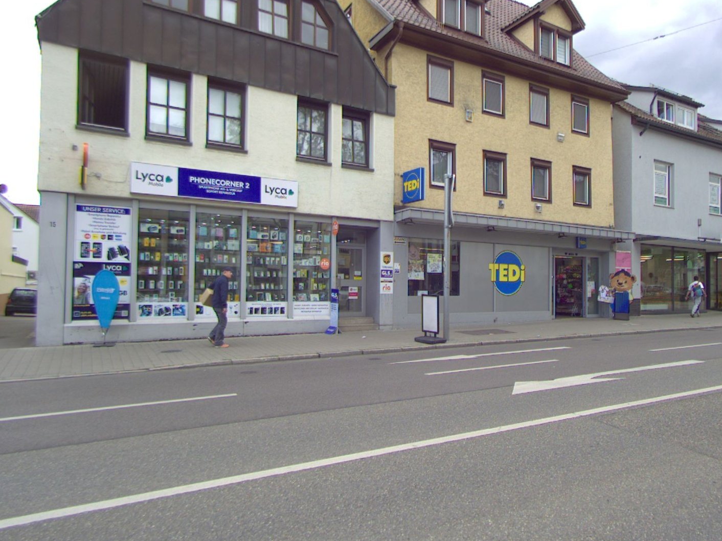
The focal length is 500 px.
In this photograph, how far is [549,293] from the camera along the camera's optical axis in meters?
18.7

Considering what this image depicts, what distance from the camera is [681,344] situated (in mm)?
10913

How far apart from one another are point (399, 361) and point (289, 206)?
6.11 m

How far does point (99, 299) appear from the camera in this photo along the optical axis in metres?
11.5

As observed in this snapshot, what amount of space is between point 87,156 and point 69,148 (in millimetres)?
343

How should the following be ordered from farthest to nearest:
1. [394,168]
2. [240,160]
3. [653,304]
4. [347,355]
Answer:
[653,304] > [394,168] > [240,160] > [347,355]

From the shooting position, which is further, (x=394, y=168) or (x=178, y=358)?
(x=394, y=168)

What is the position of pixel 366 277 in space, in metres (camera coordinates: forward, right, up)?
(15.56, 0.19, -0.20)

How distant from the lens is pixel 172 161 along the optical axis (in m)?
12.4

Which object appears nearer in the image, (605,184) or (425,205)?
(425,205)

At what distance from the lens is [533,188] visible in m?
18.3

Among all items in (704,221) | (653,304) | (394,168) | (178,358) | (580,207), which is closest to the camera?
(178,358)

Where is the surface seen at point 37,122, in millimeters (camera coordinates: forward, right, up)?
(11180, -6821, 3013)

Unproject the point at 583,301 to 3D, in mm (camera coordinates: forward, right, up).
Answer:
(19658, 8976, -1184)

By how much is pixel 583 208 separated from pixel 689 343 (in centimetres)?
900

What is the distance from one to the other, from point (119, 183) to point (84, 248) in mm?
1596

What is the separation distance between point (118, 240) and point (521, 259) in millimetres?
12690

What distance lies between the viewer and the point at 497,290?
17.1 meters

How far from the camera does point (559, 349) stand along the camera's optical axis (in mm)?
10415

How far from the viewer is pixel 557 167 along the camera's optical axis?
18.6 m

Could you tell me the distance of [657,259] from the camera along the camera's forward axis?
109 feet

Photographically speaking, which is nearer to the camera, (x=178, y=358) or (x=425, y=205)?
(x=178, y=358)

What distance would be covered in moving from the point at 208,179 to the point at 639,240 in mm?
18274
